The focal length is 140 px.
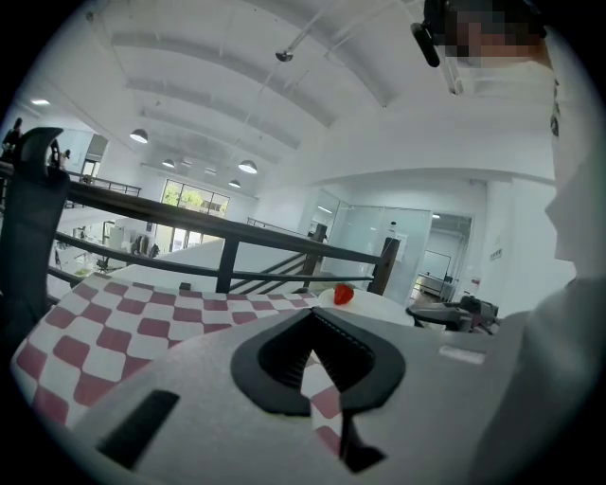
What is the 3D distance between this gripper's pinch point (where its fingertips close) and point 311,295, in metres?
0.753

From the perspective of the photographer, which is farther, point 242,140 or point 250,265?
point 242,140

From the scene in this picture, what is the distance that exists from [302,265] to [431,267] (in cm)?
514.9

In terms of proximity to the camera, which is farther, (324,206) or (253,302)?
(324,206)

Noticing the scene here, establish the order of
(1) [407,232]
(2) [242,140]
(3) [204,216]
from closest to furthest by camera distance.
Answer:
(3) [204,216]
(1) [407,232]
(2) [242,140]

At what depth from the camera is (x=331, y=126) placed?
308.3 cm

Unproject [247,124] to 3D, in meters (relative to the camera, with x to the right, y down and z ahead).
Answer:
(-1.729, -3.375, 3.306)

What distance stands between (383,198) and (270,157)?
432.2cm

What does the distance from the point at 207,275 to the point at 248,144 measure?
555.9cm

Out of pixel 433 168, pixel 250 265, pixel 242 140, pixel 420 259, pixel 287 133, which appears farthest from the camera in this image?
pixel 242 140

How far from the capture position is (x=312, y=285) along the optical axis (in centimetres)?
325.5

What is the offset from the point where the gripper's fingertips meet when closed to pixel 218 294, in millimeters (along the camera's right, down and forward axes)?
(-383, 171, 419)

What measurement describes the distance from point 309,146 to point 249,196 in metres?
3.623

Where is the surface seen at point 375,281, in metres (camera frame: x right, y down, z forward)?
(0.816, 0.491, 1.595)

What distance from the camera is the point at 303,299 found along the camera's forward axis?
734 millimetres

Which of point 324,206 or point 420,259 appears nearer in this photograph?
point 420,259

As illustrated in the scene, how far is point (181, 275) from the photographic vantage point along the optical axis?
1.331 meters

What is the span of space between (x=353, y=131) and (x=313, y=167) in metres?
1.239

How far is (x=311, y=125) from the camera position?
328.8 centimetres

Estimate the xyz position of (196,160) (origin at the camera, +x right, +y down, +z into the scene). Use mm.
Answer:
(-4552, -3309, 4574)

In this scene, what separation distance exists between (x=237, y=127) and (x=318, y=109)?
103.55 inches

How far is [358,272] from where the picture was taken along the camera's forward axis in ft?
13.313

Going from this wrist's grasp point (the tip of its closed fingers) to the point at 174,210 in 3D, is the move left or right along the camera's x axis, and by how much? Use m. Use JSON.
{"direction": "left", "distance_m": 0.529}

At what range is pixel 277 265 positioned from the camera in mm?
2489

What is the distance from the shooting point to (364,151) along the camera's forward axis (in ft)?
7.205

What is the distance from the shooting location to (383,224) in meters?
3.901

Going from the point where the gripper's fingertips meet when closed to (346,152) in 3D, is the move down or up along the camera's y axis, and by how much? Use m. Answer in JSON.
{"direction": "up", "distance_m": 1.801}
